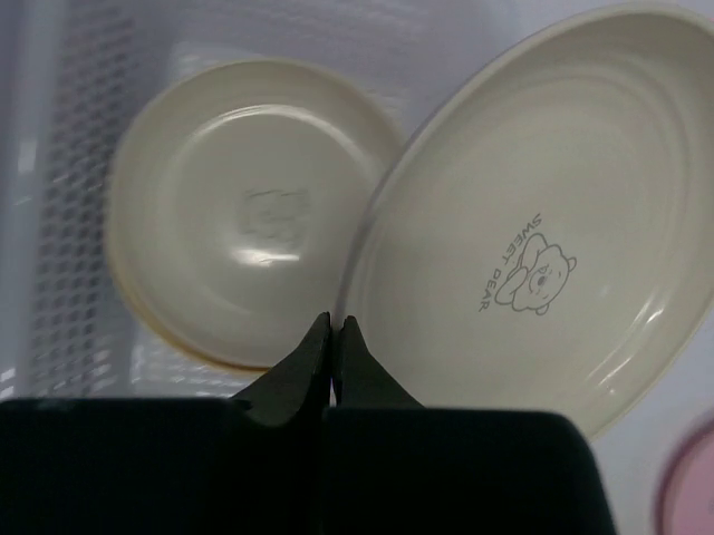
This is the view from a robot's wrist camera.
Can you see whether the point at column 395, row 356 or the point at column 205, row 317 is farther from the camera?
Answer: the point at column 205, row 317
Under 0.3 meters from the camera, the point at column 594, row 360? Write 1 for yes and 0 for no.
Answer: 1
Could you estimate how far the point at column 659, row 195 is from the camera?
Answer: 0.184 meters
How far into the scene is the point at column 70, row 142, counting from the camera?
Answer: 0.259 meters
